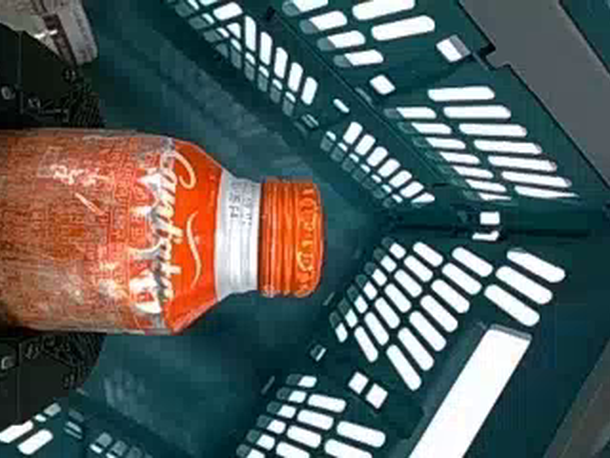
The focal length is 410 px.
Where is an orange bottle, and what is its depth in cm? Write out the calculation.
Position in the image: (92, 231)
Edges: (119, 132), (119, 331)
Size in pixels = 331 − 132 = 199 px
Real size ≈ 6.4 cm
Depth = focal length × real size / size in pixels = 410 × 6.4 / 199 = 13.2 cm
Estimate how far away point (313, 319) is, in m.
0.378
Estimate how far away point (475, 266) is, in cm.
26.6
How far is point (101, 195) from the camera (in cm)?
12.3
